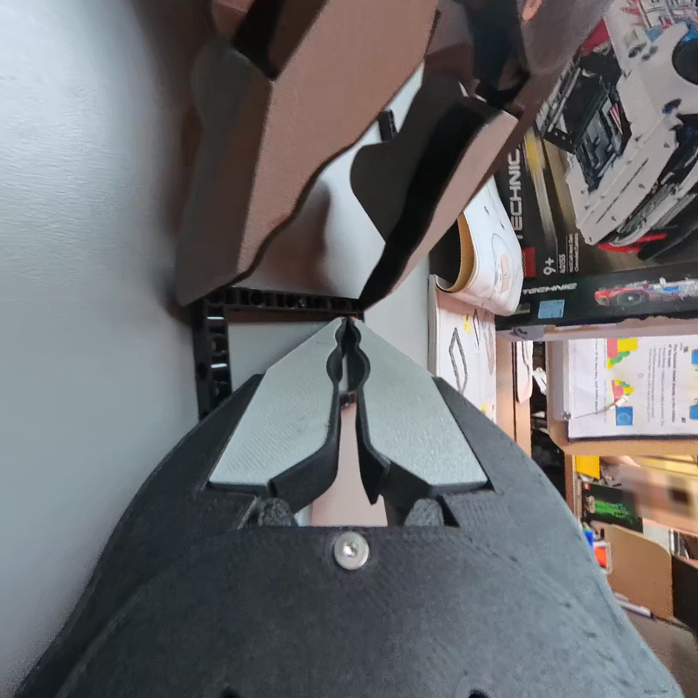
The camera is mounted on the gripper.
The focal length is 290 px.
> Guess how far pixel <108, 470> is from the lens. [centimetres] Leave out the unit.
8.1
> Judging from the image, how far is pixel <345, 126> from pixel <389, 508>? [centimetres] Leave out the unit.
19.3
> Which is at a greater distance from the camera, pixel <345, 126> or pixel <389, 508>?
pixel <389, 508>
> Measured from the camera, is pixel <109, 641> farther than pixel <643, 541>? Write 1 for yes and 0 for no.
0
